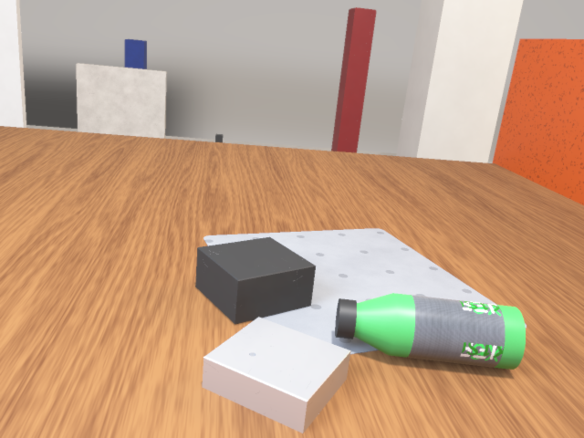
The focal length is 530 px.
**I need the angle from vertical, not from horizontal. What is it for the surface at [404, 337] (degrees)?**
around 7 deg

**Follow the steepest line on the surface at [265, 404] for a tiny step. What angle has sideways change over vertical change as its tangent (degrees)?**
around 0 deg

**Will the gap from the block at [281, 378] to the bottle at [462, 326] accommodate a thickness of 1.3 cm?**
yes

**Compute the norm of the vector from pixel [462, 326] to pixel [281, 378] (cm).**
around 14.4 cm

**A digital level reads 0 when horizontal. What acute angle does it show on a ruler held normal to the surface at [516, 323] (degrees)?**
around 55 deg

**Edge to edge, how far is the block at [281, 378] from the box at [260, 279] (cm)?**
around 3.1 cm

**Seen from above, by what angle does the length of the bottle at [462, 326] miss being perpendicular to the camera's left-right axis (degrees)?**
around 89 deg

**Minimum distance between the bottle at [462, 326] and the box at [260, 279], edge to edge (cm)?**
around 4.7 cm

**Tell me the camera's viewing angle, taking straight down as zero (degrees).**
around 72 deg

